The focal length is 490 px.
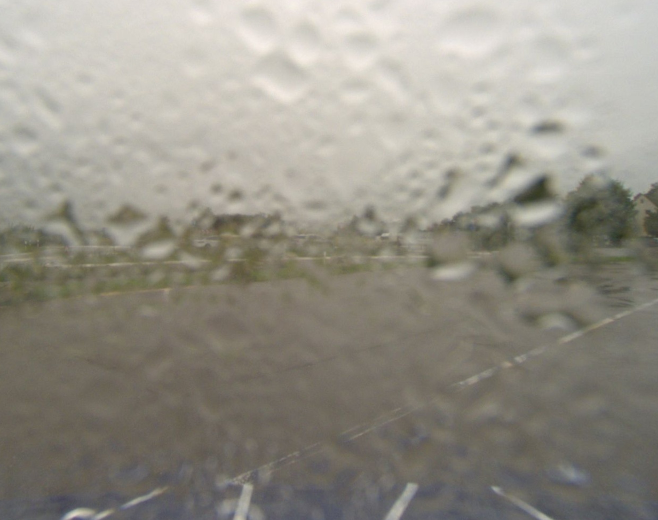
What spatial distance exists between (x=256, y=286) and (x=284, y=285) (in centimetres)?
83

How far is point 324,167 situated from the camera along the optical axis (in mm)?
32496

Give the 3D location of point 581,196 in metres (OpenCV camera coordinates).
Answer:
(15.55, -4.10, 33.67)

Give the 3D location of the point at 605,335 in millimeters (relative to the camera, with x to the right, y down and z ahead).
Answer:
(4171, 1135, 8401)

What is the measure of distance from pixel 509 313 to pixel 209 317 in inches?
233

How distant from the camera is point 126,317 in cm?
871

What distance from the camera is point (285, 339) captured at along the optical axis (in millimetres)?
7470

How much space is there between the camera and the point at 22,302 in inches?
337

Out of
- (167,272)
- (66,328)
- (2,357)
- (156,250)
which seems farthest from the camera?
(156,250)

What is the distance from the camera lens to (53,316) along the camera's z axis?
8.38 meters

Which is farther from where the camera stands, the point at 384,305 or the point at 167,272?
the point at 167,272

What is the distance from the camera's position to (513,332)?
848 centimetres

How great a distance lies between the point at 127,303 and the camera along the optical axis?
10.1 metres

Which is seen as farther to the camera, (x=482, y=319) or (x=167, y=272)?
(x=167, y=272)

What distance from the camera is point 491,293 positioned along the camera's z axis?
540 inches

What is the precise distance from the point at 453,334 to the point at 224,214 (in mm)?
68032

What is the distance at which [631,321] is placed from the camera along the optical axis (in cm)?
973

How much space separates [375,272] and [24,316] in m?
12.6

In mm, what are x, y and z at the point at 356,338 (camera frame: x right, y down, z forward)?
(365, 1194, 7645)

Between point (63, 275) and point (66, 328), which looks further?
point (63, 275)

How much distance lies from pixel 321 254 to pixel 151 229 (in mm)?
30042

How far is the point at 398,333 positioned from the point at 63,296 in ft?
24.8

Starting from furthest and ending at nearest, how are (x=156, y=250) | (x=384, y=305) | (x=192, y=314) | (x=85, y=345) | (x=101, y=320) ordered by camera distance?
(x=156, y=250) > (x=384, y=305) > (x=192, y=314) > (x=101, y=320) > (x=85, y=345)
